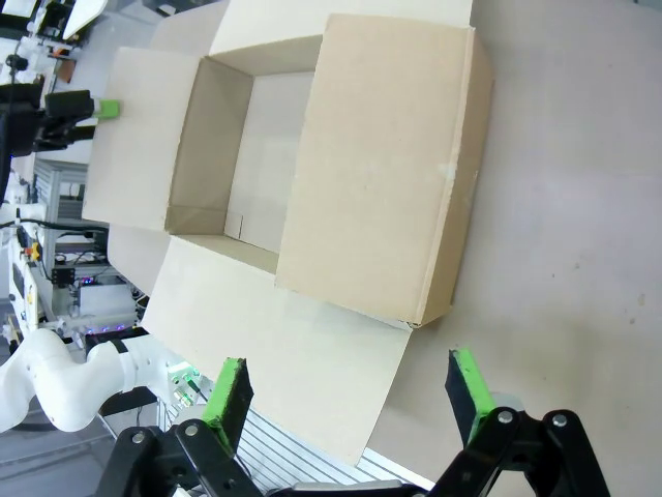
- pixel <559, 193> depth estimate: 29.8 centimetres.
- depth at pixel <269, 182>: 49.1 centimetres.
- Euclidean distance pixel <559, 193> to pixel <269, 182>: 35.0 centimetres.
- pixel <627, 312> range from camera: 25.7 centimetres.
